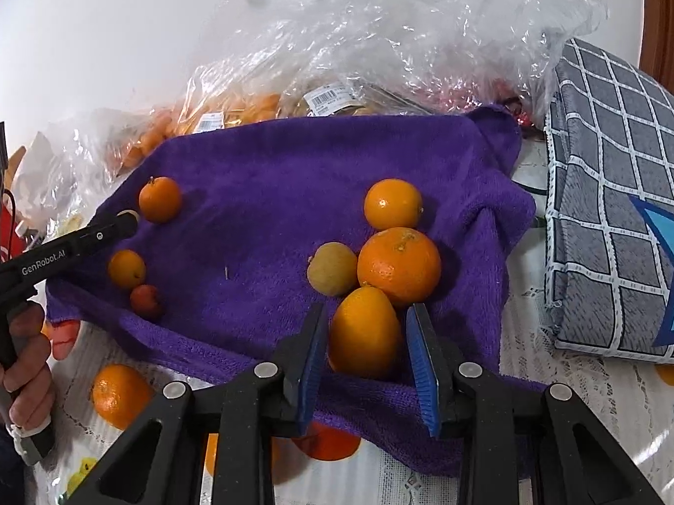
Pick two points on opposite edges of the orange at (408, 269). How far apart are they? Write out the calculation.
True span: about 4.0 cm
Opposite edges: (366, 242), (435, 287)
Span in the image = sqrt((435 - 366)^2 + (287 - 242)^2) = 82 px
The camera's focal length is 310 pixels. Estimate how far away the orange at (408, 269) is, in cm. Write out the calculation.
Distance from the camera = focal length * true span / span in the image = 310 * 4.0 / 82 = 15.1 cm
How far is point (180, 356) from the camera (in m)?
0.113
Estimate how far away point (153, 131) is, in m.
0.347
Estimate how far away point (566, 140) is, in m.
0.184
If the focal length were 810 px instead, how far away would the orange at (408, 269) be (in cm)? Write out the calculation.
Distance from the camera = focal length * true span / span in the image = 810 * 4.0 / 82 = 39.5 cm
